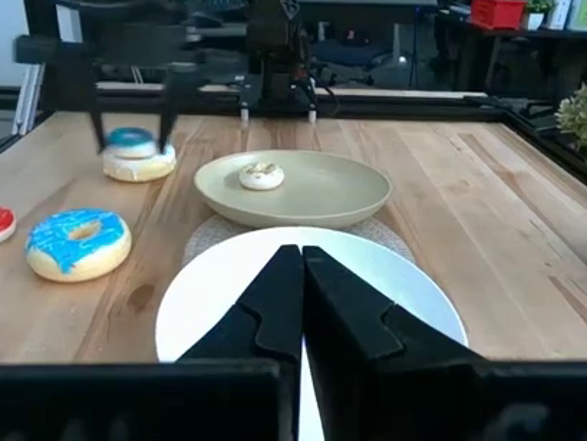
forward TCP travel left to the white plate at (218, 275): 0.200 m
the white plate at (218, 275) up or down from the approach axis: down
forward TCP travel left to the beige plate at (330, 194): 0.361 m
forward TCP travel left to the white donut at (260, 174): 0.379 m
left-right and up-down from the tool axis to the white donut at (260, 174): 0.012 m left, 0.111 m down
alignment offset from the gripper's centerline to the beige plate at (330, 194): 0.062 m right, 0.127 m down
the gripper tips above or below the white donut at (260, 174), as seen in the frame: below
